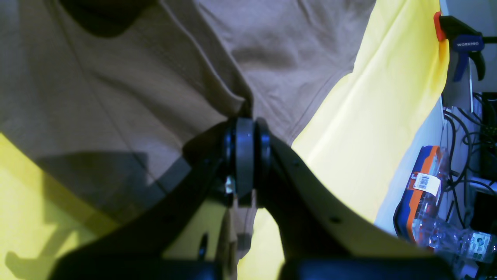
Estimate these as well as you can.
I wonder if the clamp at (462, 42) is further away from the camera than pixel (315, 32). Yes.
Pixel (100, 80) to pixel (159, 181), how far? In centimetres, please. 6.3 cm.
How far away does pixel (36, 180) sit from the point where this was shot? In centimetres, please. 11.1 cm.
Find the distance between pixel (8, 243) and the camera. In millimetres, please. 108 mm.
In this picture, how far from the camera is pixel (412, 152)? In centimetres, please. 41.6 cm.
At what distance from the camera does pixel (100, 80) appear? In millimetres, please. 109 mm.
